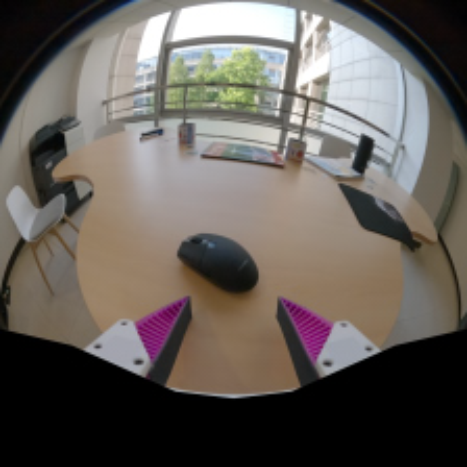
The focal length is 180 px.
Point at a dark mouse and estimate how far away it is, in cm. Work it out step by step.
Position in the image: (226, 263)
Opposite edges: (209, 277), (232, 243)
Size in the image = √((232 - 209)² + (277 - 243)²) = 41 px
Physical size ≈ 5.0 cm
Distance from the camera = focal length × physical size / size in the image = 180 × 5.0 / 41 = 22.0 cm
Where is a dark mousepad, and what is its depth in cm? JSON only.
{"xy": [376, 215], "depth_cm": 40.7}
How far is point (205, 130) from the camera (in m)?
1.793
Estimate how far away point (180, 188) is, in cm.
38.5
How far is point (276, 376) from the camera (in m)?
0.138
